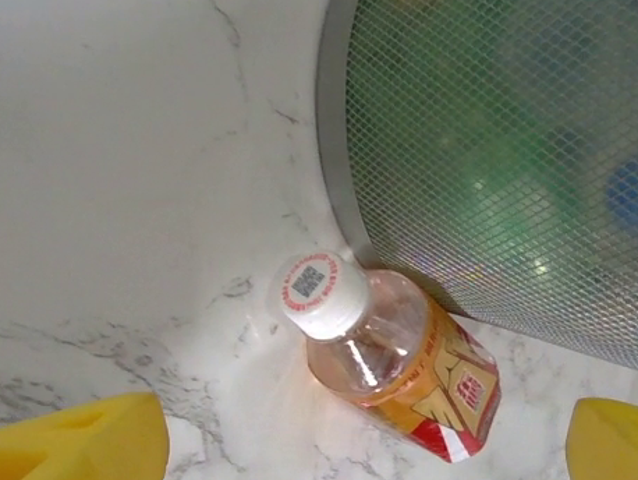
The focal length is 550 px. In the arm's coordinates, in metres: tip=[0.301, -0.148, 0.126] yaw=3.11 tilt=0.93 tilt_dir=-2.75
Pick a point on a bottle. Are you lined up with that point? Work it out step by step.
Bottle: pixel (399, 373)
Where the gripper would land if it went straight down: (82, 303)
Offset right in the image ≈ 0.092 m
Offset up in the image ≈ -0.036 m
Image right, in the arm's axes = (cos(yaw), sin(yaw)) = (cos(3.11), sin(3.11)) = (-1.000, 0.032)
Image up, in the arm's axes = (-sin(yaw), cos(yaw)) = (-0.032, -1.000)
Move = offset right × image right + offset up × image up = 0.092 × (-1.000, 0.032) + (-0.036) × (-0.032, -1.000) = (-0.091, 0.039) m
Goal = tip + move = (0.301, -0.148) + (-0.091, 0.039) = (0.210, -0.109) m
Distance to move = √((-0.091)² + 0.039²) = 0.099 m
Lined up (within 0.02 m)? 0.099 ≥ 0.02, so no
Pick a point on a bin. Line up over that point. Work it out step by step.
Bin: pixel (587, 130)
Where the gripper would land if it went straight down: (82, 303)
Offset right in the image ≈ 0.093 m
Offset up in the image ≈ 0.053 m
Image right, in the arm's axes = (cos(yaw), sin(yaw)) = (cos(3.11), sin(3.11)) = (-1.000, 0.032)
Image up, in the arm's axes = (-sin(yaw), cos(yaw)) = (-0.032, -1.000)
Move = offset right × image right + offset up × image up = 0.093 × (-1.000, 0.032) + 0.053 × (-0.032, -1.000) = (-0.095, -0.050) m
Goal = tip + move = (0.301, -0.148) + (-0.095, -0.050) = (0.206, -0.198) m
Distance to move = √((-0.095)² + (-0.050)²) = 0.107 m
Already lined up (within 0.02 m)? 0.107 ≥ 0.02, so no
